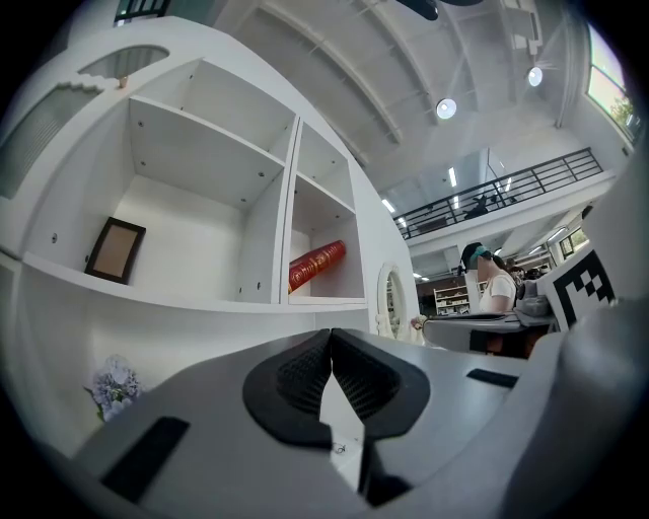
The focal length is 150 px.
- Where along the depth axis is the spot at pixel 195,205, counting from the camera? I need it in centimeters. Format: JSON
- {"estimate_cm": 34.6}
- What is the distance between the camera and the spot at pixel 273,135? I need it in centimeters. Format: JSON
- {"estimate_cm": 47.7}
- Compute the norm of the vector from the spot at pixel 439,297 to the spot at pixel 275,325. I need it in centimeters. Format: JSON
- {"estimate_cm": 737.7}
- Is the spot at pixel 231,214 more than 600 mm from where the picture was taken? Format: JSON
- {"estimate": false}
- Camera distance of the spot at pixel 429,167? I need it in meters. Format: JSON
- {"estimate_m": 3.782}
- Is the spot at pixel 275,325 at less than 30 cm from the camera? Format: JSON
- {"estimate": false}
